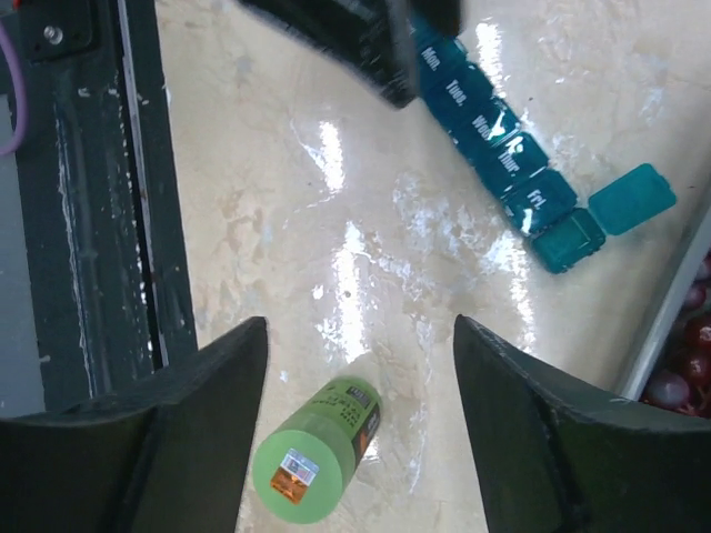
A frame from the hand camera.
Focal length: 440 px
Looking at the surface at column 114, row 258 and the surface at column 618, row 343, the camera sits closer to the surface at column 618, row 343.
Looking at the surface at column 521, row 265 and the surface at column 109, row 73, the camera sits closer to the surface at column 521, row 265.
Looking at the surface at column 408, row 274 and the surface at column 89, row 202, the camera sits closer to the surface at column 408, row 274.
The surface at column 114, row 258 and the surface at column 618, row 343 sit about 385 millimetres from each other.
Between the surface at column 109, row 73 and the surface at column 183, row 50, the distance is 70 millimetres.
